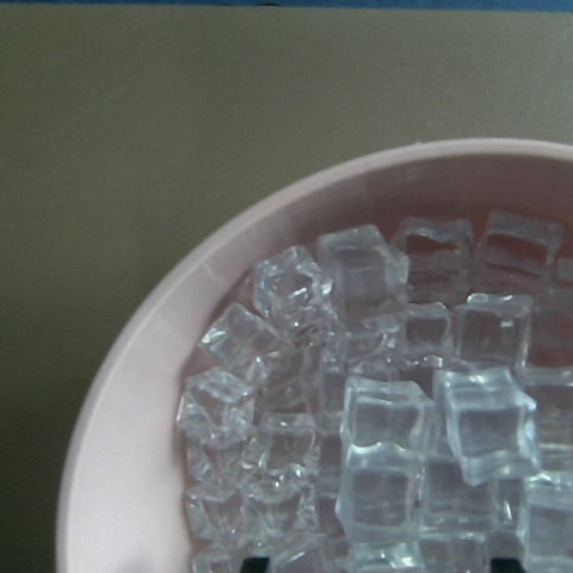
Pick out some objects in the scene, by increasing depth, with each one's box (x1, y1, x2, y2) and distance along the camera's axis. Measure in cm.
- clear plastic cube: [443, 368, 541, 486], 15.6 cm
- clear plastic cube: [253, 246, 335, 341], 16.8 cm
- clear plastic cube: [341, 376, 435, 452], 16.9 cm
- clear plastic cube: [419, 435, 491, 532], 17.0 cm
- clear plastic cube: [335, 442, 423, 543], 17.1 cm
- clear plastic cube: [316, 224, 408, 329], 17.1 cm
- clear plastic cube: [396, 303, 455, 368], 17.2 cm
- clear plastic cube: [454, 292, 534, 368], 17.2 cm
- clear plastic cube: [199, 303, 283, 377], 17.2 cm
- clear plastic cube: [476, 210, 565, 294], 17.3 cm
- clear plastic cube: [390, 217, 474, 307], 17.5 cm
- clear plastic cube: [177, 368, 255, 446], 17.7 cm

